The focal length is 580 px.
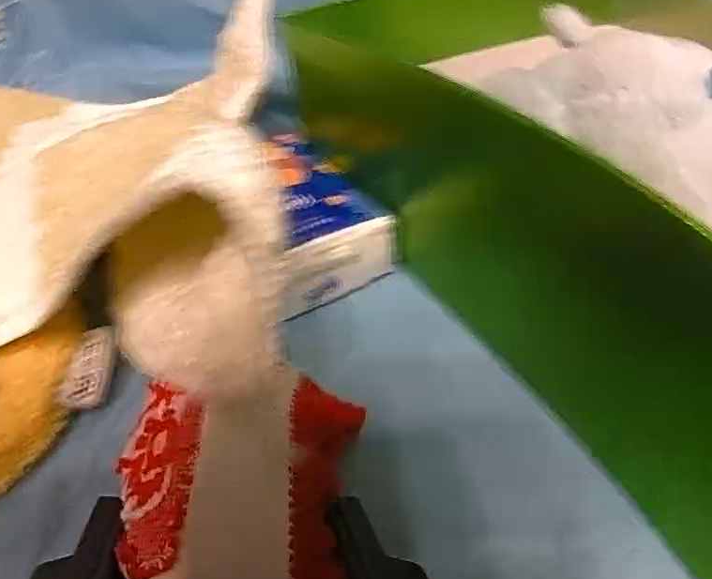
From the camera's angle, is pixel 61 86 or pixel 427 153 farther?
pixel 61 86

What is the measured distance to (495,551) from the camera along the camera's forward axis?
0.396 ft

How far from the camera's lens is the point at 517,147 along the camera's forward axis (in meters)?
0.113

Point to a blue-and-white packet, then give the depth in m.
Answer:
(326, 248), 0.165 m

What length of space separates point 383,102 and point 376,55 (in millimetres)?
14

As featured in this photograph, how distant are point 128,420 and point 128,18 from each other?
0.330 meters

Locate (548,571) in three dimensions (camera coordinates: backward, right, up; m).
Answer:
(-0.116, 0.047, -0.061)

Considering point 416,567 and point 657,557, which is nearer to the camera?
point 416,567

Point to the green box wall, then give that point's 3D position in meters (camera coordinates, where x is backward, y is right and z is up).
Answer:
(655, 379), at (-0.103, 0.060, -0.015)

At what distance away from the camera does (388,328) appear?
0.563 ft

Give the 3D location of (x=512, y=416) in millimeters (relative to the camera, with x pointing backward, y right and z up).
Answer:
(-147, 42, -32)

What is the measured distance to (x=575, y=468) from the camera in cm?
13.5

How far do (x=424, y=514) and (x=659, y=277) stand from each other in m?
0.076

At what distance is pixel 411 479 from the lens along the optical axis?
13.5 cm

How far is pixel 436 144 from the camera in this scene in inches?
5.41

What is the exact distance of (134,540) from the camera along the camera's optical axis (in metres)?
0.090

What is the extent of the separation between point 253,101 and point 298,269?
0.214 feet

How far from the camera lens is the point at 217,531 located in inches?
3.53

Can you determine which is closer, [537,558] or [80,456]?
[537,558]
